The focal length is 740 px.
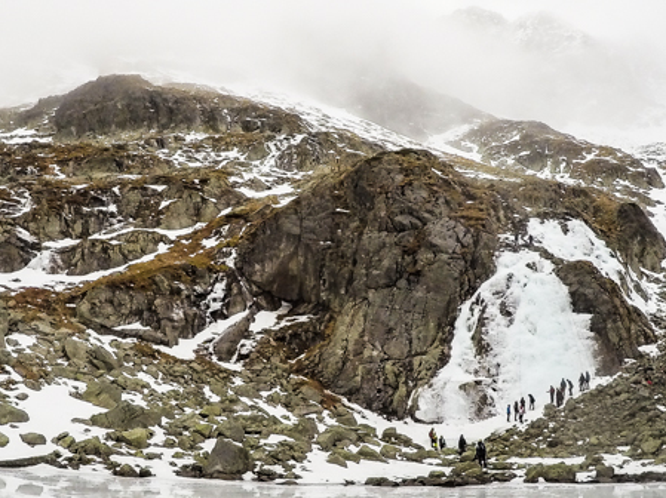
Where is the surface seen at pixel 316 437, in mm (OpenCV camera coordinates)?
(-726, 7623, 29959)

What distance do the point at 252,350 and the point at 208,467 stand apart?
58.7 ft

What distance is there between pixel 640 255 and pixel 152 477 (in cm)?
4236

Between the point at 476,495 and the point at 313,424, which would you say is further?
the point at 313,424

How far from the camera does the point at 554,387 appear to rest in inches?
1451

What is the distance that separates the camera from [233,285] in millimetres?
46403

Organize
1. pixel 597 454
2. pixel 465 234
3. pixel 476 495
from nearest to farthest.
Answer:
pixel 476 495 → pixel 597 454 → pixel 465 234

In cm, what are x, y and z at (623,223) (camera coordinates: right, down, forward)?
(2101, -191, 5688)

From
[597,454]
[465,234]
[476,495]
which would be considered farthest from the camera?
[465,234]

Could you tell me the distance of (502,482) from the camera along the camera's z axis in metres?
25.2

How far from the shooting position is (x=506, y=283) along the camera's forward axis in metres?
41.9

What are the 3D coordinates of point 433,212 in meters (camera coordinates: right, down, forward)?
(5.87, -2.17, 44.99)

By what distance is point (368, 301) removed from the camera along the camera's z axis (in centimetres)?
4195

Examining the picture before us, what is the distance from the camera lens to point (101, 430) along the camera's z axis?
1039 inches

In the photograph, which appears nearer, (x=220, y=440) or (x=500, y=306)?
(x=220, y=440)

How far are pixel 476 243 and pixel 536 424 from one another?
12790mm

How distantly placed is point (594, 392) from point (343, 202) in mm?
18900

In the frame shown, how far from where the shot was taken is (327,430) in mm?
31012

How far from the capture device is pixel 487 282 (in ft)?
138

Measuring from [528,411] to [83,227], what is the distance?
38207mm

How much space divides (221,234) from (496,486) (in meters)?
34.7

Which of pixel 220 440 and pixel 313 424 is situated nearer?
pixel 220 440

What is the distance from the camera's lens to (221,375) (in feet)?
126
